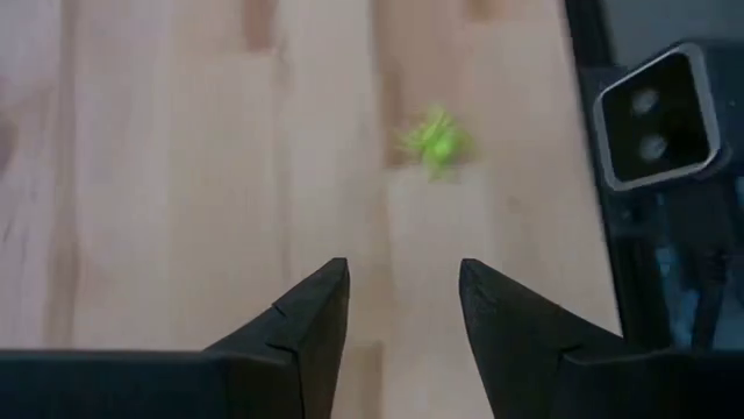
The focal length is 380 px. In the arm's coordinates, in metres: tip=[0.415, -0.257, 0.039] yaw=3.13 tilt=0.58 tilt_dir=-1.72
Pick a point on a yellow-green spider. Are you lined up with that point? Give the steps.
Yellow-green spider: pixel (434, 141)
Spot straight below the gripper: (389, 284)
Offset right in the picture: about 0.020 m
Offset up in the picture: about 0.061 m
Picture right, in the arm's axes = (cos(yaw), sin(yaw)) = (cos(3.13), sin(3.13)) = (-1.000, 0.012)
Picture up, in the arm's axes = (-sin(yaw), cos(yaw)) = (-0.012, -1.000)
Move = offset right * picture right + offset up * picture up = 0.020 * (-1.000, 0.012) + 0.061 * (-0.012, -1.000) = (-0.021, -0.061) m
Goal = tip + move = (0.415, -0.257) + (-0.021, -0.061) = (0.394, -0.318) m
Distance to move = sqrt((-0.021)^2 + (-0.061)^2) = 0.065 m
Lined up (within 0.02 m)? 0.065 >= 0.02, so no
